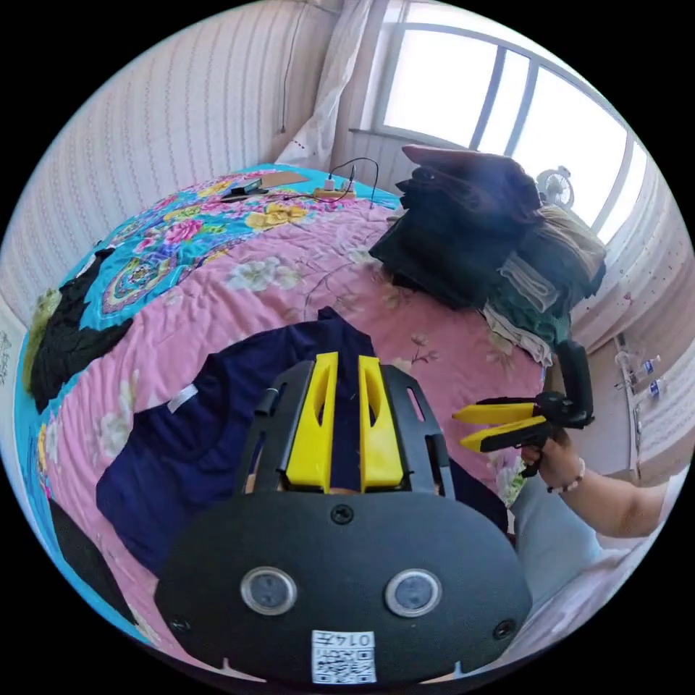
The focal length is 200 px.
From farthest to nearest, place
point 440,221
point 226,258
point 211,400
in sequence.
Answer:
point 226,258, point 440,221, point 211,400

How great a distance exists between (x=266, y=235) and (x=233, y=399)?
18.31 inches

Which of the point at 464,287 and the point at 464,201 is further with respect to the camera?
the point at 464,287

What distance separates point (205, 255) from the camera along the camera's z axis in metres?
0.42

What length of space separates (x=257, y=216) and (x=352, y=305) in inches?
20.82

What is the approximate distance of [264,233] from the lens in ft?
1.62

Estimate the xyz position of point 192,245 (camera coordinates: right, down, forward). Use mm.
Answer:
(-470, -323, 445)

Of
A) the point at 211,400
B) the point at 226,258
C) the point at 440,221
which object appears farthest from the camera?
the point at 226,258

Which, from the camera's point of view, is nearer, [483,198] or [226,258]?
[483,198]

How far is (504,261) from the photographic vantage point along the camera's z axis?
13.12 inches

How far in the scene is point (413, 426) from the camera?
0.08 metres

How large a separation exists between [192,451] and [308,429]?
0.26 meters

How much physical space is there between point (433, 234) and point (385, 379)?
0.38m

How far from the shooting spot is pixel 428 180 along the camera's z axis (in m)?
0.31

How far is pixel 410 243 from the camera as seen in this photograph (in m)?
0.37

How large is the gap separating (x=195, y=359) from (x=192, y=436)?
0.12 metres

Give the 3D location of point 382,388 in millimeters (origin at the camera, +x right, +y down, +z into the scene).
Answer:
(15, 16, 95)

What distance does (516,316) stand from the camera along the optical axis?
0.39 meters

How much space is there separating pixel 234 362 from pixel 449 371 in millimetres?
351

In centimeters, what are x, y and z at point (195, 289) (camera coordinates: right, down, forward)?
(-33.6, -13.9, 35.1)

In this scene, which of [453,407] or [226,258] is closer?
[453,407]

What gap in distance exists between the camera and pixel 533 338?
0.36 meters

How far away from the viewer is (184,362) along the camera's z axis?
26.8 cm
